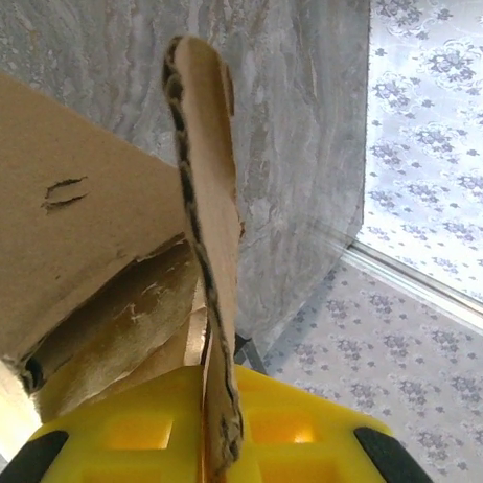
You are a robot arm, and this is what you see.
[request] Self-check: in my camera frame, up or down to aim at the cardboard at (16, 222)?
[reply] Up.
[request] What's the horizontal offset of the cardboard at (16, 222) from the tool tip in this view?
[reply] Around 4.5 centimeters to the left.
[request] How much reach is still needed along the approach axis to get level with the cardboard at (16, 222)?
[reply] Roughly 1.8 centimeters ahead of the tips.
